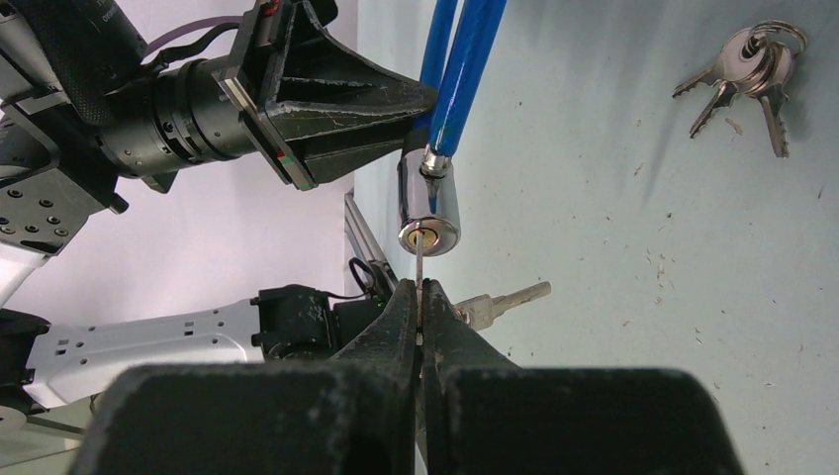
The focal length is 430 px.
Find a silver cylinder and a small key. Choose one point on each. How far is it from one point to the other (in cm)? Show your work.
Silver cylinder: pixel (429, 213), depth: about 15.4 cm
Small key: pixel (770, 94), depth: about 11.6 cm
Gap across the image: about 9.8 cm
Depth gap = 15.4 - 11.6 = 3.8 cm
Total distance = sqrt(gap across the image^2 + depth gap^2) = sqrt(9.8^2 + 3.8^2) = 10.5 cm
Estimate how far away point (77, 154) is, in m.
0.241
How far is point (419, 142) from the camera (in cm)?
17.7
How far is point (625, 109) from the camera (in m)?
0.166
